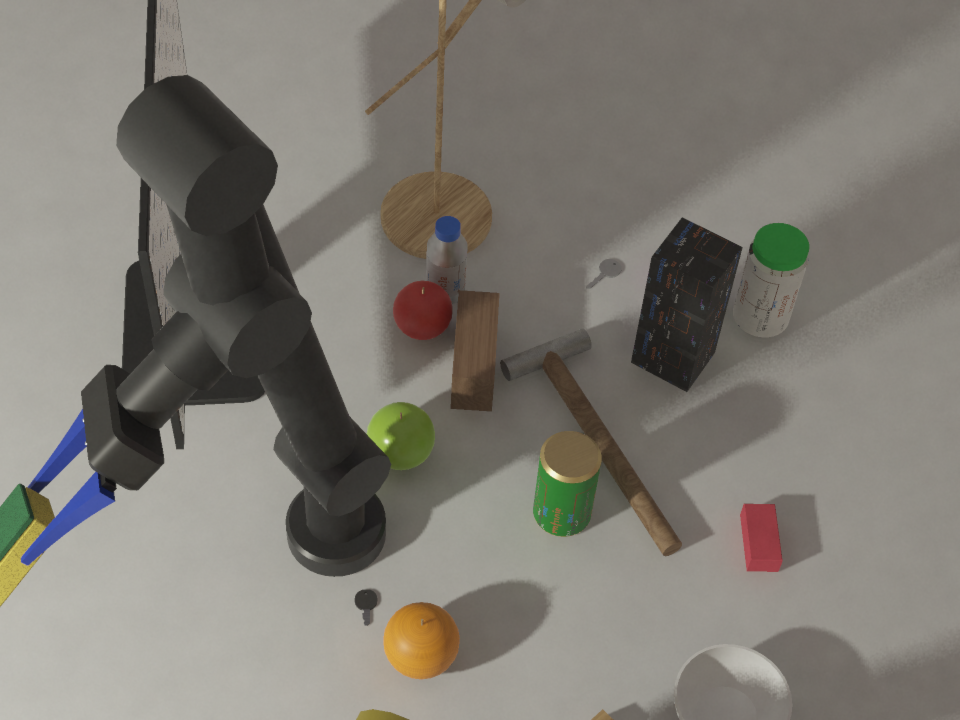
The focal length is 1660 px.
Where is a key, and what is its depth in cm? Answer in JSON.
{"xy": [606, 271], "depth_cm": 207.3}
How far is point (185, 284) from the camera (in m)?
1.33
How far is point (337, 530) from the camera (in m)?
1.77
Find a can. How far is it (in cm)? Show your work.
Pixel: (566, 483)
Opposite edges: (537, 480), (596, 487)
Size in pixels = √((596 - 537)² + (487 - 480)²) = 59 px
True size ≈ 6.3 cm
Distance from the camera = focal length × true size / size in pixels = 1660 × 6.3 / 59 = 177.3 cm
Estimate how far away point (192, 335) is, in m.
1.33
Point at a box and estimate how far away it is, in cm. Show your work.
Pixel: (685, 303)
Opposite edges: (644, 294), (724, 315)
Size in pixels = √((724 - 644)² + (315 - 294)²) = 83 px
True size ≈ 10.0 cm
Distance from the camera = focal length × true size / size in pixels = 1660 × 10.0 / 83 = 200.0 cm
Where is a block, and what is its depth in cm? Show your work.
Pixel: (475, 351)
Opposite edges: (471, 409), (479, 292)
Size in pixels = √((479 - 471)² + (409 - 292)²) = 117 px
True size ≈ 14.0 cm
Distance from the camera = focal length × true size / size in pixels = 1660 × 14.0 / 117 = 198.6 cm
